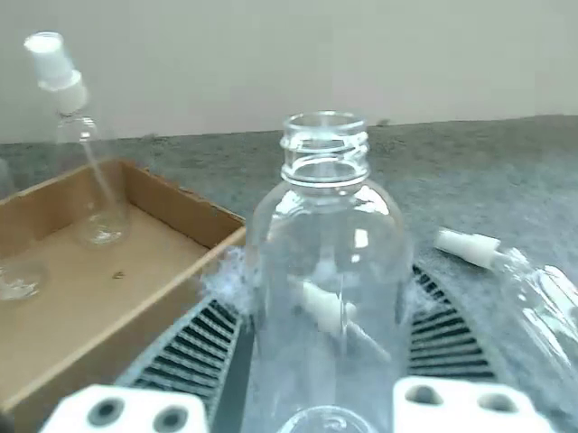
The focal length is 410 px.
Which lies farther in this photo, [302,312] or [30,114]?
[30,114]

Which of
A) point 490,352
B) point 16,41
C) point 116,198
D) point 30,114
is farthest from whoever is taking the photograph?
point 30,114

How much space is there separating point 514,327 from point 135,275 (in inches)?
9.94

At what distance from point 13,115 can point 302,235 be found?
1.420ft

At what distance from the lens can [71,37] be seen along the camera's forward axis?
0.38 meters

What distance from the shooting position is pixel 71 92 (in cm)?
23.9

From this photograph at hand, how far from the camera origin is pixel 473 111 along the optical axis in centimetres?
50.4

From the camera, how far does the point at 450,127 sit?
1.616ft

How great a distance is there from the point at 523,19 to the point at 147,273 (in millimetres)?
461

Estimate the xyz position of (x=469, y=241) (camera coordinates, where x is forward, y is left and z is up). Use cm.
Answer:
(29.8, -13.2, -1.9)

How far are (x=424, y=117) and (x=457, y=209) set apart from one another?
0.586ft

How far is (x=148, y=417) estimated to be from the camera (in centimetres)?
7.3

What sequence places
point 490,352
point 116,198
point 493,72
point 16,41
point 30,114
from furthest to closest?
point 493,72, point 30,114, point 16,41, point 116,198, point 490,352

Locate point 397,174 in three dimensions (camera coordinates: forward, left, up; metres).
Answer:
(0.405, -0.109, 0.041)

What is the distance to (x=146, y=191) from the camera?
0.33 m

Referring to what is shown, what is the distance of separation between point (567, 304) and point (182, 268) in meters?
0.24

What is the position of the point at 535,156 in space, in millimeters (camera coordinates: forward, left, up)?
(442, -267, 64)

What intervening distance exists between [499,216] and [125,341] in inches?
12.19

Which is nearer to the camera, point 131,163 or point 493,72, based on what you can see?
point 131,163

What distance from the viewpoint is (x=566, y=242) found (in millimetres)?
330

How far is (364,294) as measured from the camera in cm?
10.2

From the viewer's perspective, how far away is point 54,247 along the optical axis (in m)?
0.30
